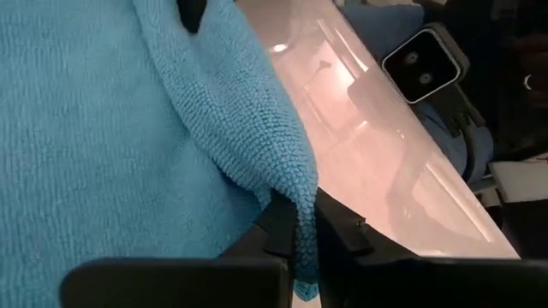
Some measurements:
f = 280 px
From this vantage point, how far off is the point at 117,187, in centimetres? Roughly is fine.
10 centimetres
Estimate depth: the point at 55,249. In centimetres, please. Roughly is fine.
9 centimetres
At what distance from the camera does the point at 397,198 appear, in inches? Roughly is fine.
7 inches
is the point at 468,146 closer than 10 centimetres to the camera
No
